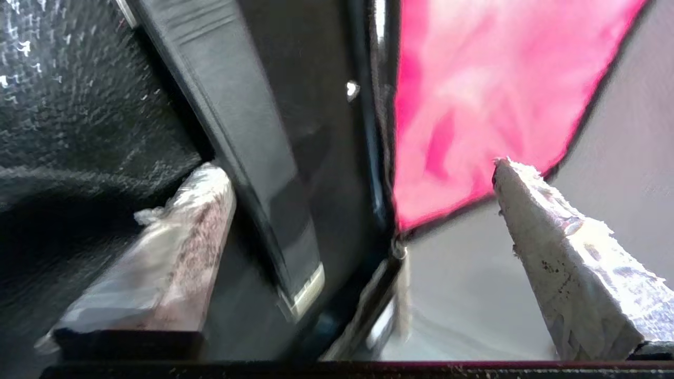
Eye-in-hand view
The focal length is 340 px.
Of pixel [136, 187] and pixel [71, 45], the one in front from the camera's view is pixel [71, 45].
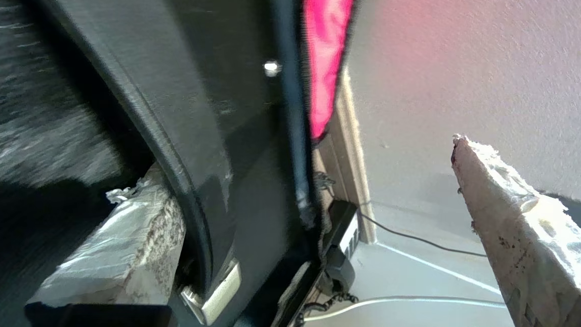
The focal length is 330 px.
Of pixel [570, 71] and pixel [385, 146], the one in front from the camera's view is pixel [570, 71].
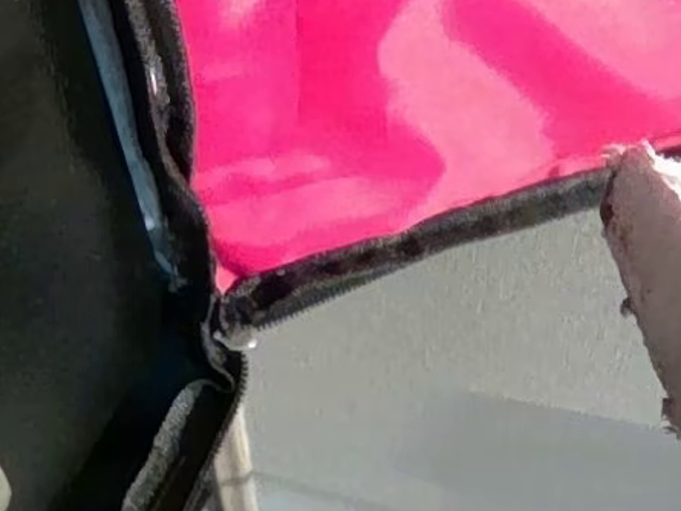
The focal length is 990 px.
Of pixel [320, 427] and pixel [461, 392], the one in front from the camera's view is pixel [461, 392].
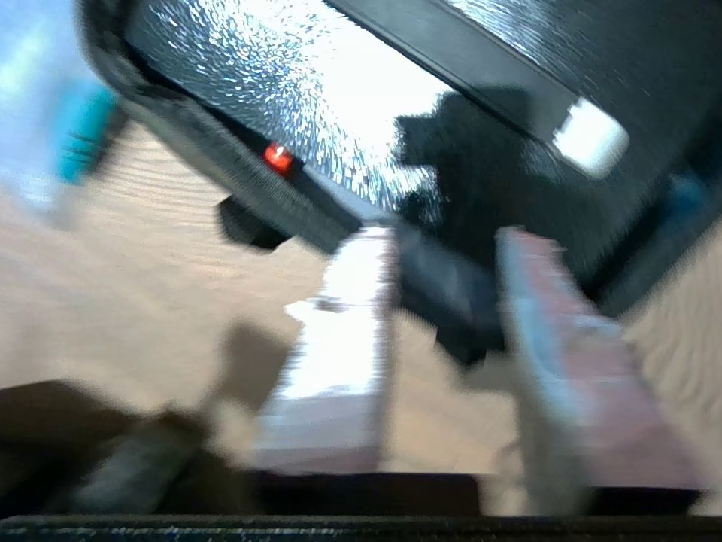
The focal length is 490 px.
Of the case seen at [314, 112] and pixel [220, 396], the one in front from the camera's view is the case seen at [314, 112].
